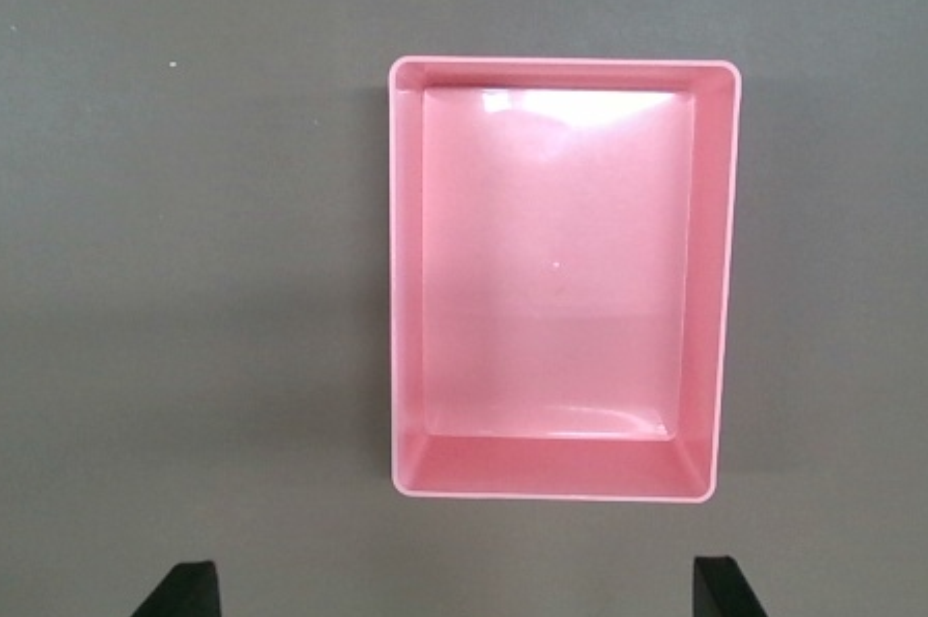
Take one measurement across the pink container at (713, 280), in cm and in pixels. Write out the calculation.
Physical span ≈ 32.4 cm
Opposite edges: (558, 498), (565, 61)
Span in pixels = √((565 − 558)² + (498 − 61)²) = 437 px
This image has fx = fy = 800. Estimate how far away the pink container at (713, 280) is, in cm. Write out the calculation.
Distance from the camera = focal length × physical span / span in pixels = 800 × 32.4 / 437 = 59.3 cm
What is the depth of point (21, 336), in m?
0.694
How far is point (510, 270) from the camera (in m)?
0.672
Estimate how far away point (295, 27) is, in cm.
64.1
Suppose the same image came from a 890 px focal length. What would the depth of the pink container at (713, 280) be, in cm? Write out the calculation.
Distance from the camera = focal length × physical span / span in pixels = 890 × 32.4 / 437 = 66.0 cm
